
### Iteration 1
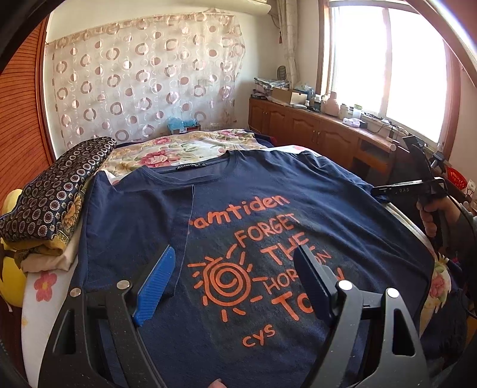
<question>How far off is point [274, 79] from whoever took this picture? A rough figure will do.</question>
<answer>about 194 cm</answer>
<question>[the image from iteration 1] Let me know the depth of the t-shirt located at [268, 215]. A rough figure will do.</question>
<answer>about 26 cm</answer>

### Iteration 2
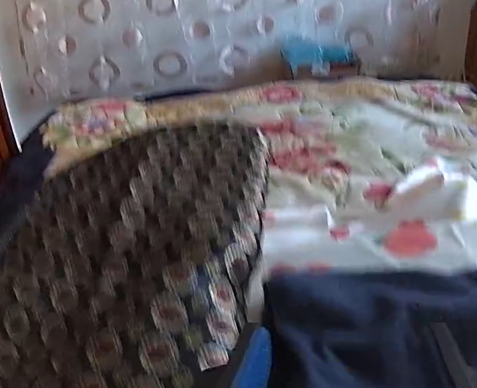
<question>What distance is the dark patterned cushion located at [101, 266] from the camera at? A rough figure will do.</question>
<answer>about 18 cm</answer>
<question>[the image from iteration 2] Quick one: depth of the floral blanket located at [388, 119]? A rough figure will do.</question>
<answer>about 107 cm</answer>
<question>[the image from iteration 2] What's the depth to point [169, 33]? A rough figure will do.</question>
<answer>about 179 cm</answer>

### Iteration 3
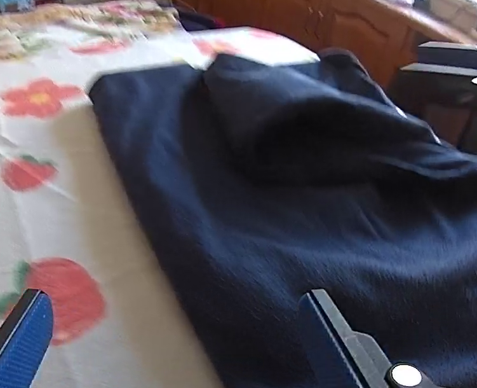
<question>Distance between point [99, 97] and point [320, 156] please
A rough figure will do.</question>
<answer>about 17 cm</answer>
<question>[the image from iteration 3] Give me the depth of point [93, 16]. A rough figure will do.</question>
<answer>about 119 cm</answer>

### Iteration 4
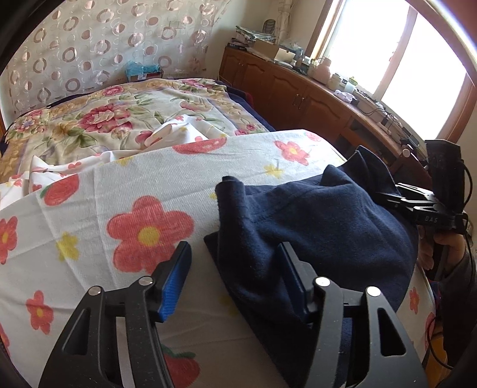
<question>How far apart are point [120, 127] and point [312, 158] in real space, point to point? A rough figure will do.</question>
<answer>about 71 cm</answer>
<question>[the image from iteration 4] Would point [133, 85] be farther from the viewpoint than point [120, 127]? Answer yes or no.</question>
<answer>yes</answer>
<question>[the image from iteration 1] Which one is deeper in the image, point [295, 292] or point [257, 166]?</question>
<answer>point [257, 166]</answer>
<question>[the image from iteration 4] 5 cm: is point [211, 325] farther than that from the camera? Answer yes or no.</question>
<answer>yes</answer>
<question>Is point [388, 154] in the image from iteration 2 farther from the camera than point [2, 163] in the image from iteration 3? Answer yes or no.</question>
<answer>yes</answer>
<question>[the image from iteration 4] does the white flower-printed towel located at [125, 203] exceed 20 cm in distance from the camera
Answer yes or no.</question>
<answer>no</answer>
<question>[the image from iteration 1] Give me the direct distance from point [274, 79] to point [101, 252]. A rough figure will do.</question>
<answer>about 247 cm</answer>
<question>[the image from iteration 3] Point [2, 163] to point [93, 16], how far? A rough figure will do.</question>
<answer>about 119 cm</answer>
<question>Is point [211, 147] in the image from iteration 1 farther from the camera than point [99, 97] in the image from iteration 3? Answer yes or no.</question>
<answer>yes</answer>
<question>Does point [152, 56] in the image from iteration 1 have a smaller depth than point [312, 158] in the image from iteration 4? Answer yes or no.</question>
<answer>no</answer>
